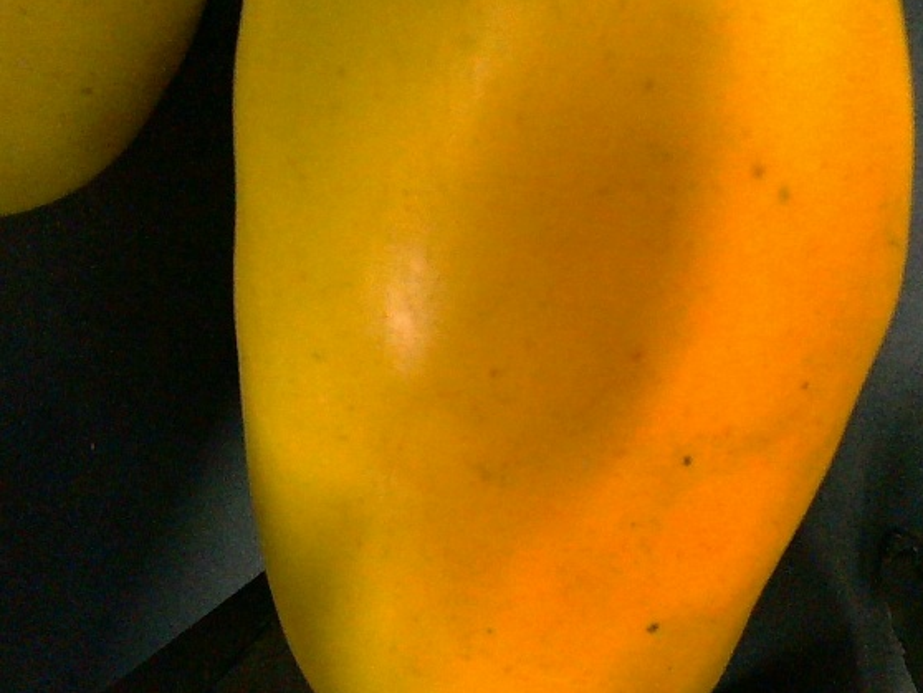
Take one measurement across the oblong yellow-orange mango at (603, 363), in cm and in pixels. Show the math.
Actual size ≈ 5.7 cm
Edge pixels: (240, 363), (870, 363)
Apparent size = 870 − 240 = 630 px
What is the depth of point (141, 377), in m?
0.112
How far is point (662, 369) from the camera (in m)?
0.051
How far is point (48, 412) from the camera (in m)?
0.118
